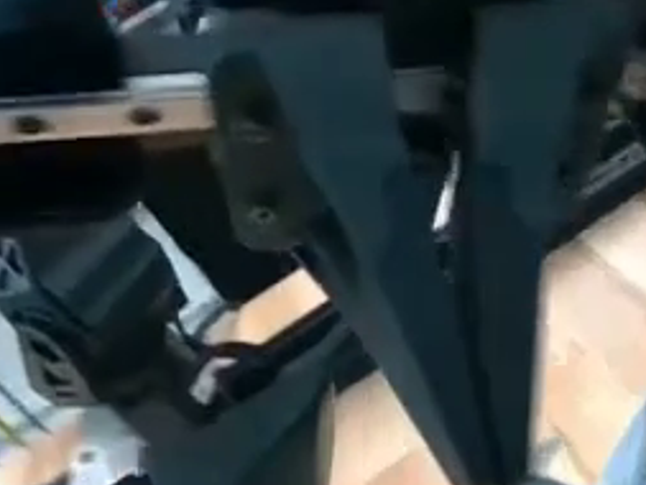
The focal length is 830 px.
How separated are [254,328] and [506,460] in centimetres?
51.0

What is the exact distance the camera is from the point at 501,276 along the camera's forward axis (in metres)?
0.126

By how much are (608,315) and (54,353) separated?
0.949 ft

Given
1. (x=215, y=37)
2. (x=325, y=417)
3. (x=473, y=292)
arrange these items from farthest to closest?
(x=215, y=37), (x=473, y=292), (x=325, y=417)

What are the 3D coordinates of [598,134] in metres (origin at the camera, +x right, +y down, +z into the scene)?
(0.049, -0.019, 0.141)

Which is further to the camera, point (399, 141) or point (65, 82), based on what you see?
point (65, 82)

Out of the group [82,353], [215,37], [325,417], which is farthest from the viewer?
[82,353]

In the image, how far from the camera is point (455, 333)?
0.125m

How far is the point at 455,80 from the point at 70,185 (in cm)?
8.3

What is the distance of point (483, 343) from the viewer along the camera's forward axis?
12.3 centimetres

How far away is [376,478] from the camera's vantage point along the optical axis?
0.420 meters

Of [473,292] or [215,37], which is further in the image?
[215,37]

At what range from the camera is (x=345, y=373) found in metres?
0.496

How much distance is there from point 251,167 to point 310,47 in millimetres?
29

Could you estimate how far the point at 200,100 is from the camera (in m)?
0.161

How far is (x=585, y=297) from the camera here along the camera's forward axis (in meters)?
0.442

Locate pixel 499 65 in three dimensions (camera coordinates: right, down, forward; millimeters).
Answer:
(30, -30, 137)

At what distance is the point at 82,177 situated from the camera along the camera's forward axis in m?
0.180

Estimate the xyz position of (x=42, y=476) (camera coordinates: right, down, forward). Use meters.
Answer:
(-0.191, 0.163, 0.605)

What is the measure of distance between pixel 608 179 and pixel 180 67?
38.9 centimetres

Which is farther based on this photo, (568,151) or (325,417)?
(568,151)

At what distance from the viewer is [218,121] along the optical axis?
155 mm

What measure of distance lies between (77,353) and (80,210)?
28.4 centimetres
